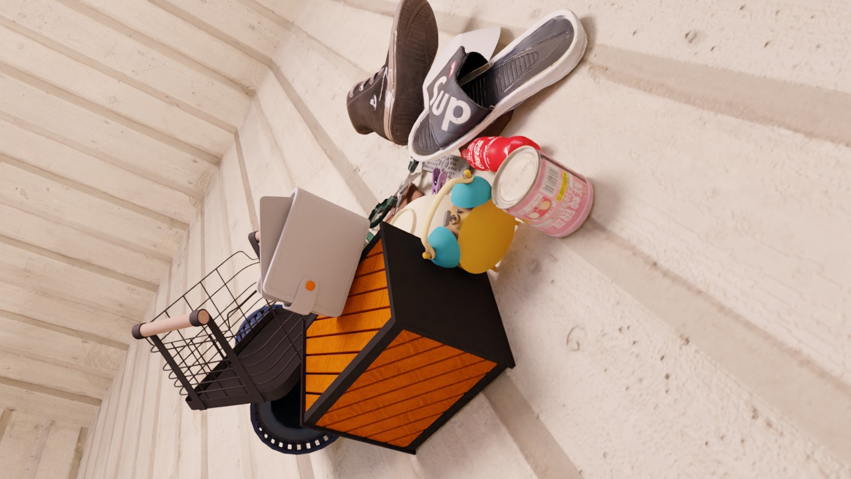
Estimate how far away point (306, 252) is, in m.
0.595
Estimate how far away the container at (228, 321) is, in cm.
76.2
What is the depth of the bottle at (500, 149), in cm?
72.7
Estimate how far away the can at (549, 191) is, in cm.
59.0
